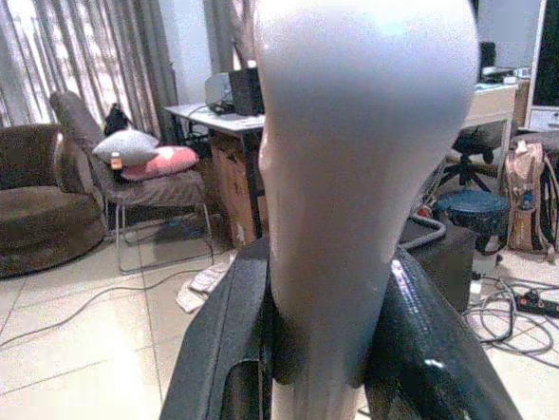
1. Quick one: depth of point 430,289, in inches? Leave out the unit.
3
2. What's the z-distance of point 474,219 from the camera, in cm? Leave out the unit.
127
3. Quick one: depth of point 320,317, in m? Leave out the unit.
0.06
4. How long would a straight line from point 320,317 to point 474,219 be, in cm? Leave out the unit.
136
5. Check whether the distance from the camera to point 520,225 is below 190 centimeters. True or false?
True.
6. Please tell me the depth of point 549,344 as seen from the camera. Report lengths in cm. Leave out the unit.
105
